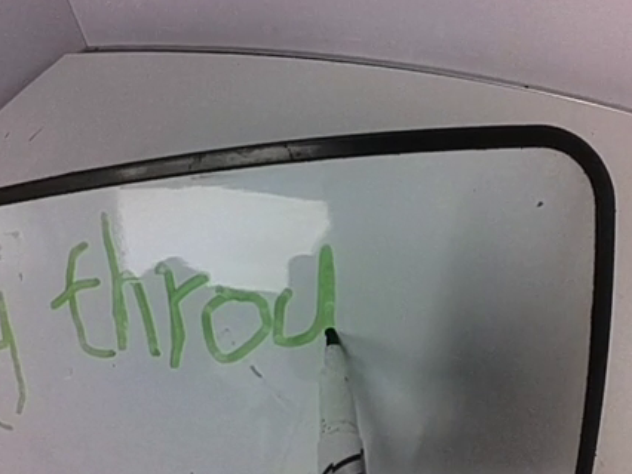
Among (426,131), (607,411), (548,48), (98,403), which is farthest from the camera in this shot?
(548,48)

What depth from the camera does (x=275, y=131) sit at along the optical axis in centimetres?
47.3

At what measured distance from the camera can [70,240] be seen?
0.456 feet

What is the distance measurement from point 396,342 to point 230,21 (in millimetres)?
596

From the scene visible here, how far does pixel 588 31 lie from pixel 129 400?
496mm

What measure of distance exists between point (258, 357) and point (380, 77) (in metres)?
0.43

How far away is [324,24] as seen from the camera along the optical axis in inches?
22.39

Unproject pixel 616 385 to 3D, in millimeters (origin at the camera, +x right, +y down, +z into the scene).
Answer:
(176, 85, 255)

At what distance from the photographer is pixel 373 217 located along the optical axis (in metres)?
0.13

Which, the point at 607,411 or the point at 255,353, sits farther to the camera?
the point at 607,411

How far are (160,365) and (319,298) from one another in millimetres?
52

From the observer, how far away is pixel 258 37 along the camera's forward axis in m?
0.62

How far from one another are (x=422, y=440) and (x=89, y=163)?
0.47 metres

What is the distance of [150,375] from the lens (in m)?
0.14

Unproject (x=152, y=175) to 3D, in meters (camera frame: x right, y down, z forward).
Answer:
(-0.044, -0.017, 0.132)

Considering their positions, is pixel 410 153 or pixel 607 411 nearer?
pixel 410 153

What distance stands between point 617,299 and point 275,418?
0.26 meters

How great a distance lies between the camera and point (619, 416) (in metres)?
0.24

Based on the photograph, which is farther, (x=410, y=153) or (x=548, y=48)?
(x=548, y=48)

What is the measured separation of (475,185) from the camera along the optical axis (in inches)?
4.81

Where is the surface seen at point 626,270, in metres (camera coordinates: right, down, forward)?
(0.214, 0.020, 0.308)

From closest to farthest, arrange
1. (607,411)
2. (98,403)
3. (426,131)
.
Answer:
(426,131), (98,403), (607,411)

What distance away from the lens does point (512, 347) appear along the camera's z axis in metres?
0.13
